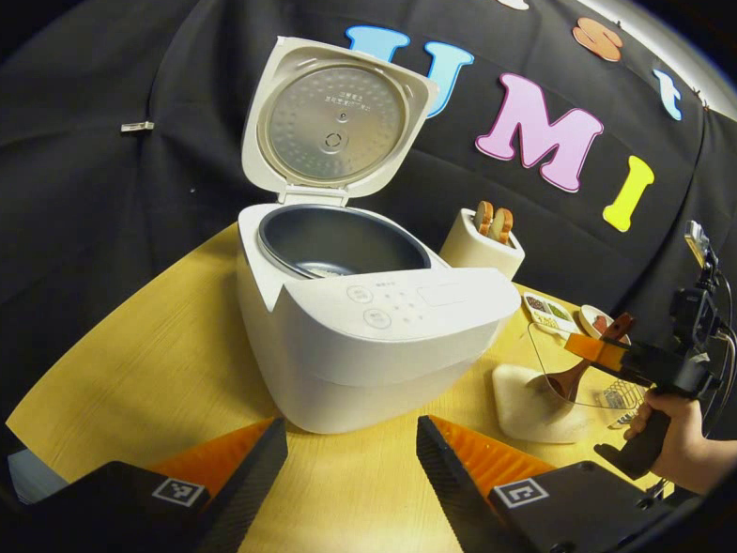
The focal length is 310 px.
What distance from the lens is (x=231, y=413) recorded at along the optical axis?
0.832 feet

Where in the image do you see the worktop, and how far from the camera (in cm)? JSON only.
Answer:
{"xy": [160, 375], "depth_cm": 25.7}

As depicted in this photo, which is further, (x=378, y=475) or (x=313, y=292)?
(x=378, y=475)

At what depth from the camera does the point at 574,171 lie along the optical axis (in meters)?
0.66

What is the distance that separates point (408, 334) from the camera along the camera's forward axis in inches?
6.82

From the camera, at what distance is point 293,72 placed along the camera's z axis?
0.26 metres

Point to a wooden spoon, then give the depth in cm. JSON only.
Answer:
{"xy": [573, 379], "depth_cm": 31.2}

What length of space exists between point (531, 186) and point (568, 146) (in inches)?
7.43

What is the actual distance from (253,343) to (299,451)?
0.449 ft

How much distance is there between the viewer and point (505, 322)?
0.24 metres

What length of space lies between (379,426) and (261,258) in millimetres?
238

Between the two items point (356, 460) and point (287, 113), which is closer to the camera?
point (356, 460)

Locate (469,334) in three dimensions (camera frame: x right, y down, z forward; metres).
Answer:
(0.073, 0.047, 0.203)

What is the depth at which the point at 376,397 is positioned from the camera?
218 millimetres

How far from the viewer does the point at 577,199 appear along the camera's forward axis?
701 mm

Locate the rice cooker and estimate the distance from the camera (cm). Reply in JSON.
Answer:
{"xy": [372, 341], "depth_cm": 16.6}

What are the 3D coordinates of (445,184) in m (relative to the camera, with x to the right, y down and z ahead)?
(0.201, -0.270, 0.728)

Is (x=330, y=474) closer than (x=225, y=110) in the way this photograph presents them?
Yes

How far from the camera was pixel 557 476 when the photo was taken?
63 millimetres

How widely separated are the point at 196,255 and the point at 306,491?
0.47 metres
